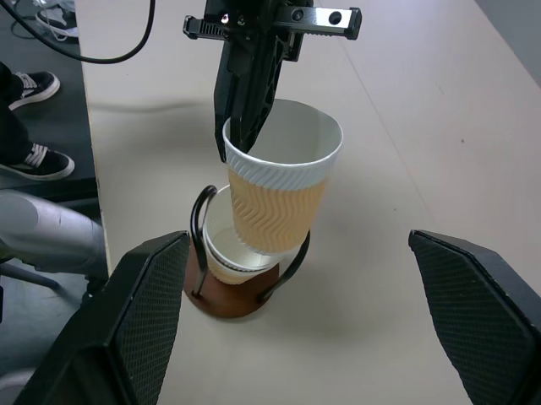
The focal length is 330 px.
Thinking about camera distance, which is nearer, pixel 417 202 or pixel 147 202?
pixel 147 202

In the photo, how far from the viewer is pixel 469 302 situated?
2.92 inches

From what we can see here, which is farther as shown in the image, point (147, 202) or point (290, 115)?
point (147, 202)

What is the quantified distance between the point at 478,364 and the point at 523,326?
1.7cm

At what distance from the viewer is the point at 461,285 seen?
0.08 meters

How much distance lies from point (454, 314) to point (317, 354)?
0.929 ft

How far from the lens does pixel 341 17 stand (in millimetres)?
169

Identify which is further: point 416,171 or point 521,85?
point 521,85

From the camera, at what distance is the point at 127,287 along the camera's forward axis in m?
0.07

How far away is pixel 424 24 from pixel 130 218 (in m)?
0.66

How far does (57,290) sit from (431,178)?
1.00 meters

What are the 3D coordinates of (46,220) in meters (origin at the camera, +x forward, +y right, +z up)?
(0.448, -0.298, -0.024)

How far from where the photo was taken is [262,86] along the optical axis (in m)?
0.19

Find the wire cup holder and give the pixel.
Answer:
(233, 291)

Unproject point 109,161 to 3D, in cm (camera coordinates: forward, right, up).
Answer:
(37.4, -17.7, 4.6)

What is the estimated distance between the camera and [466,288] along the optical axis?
0.08 metres

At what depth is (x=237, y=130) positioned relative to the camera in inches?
7.47

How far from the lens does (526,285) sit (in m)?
0.07
